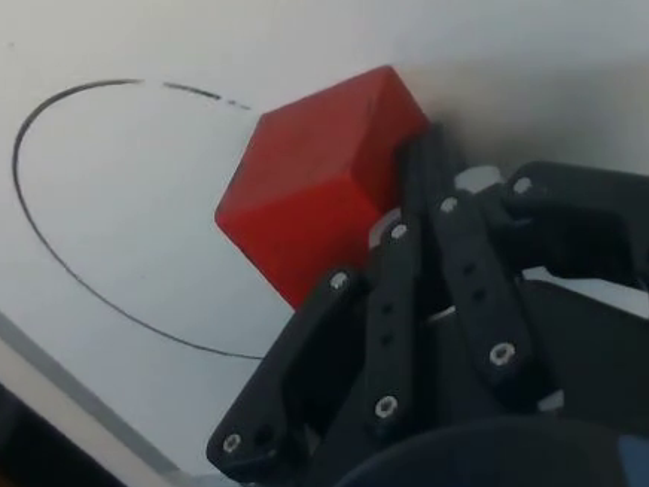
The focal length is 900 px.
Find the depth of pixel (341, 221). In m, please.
0.242 meters
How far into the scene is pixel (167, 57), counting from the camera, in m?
0.283 meters
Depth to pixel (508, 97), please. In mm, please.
262 millimeters
